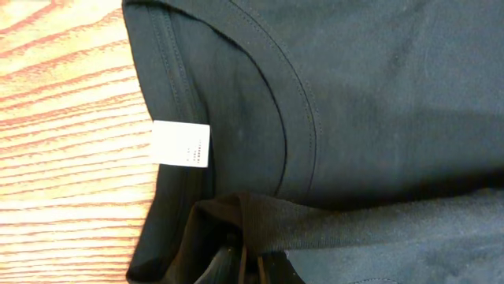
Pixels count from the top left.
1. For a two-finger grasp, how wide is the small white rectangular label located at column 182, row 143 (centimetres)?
It measures about 3.5 centimetres.
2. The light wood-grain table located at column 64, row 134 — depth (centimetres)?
Roughly 15.6 centimetres from the viewpoint.
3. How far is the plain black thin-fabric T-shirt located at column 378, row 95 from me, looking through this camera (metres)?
Looks like 0.170 metres.
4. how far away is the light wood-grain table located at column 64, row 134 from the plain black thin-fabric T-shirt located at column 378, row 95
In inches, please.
approx 8.0 inches
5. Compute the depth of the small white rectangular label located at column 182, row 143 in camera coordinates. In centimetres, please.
I'd estimate 15.8 centimetres.
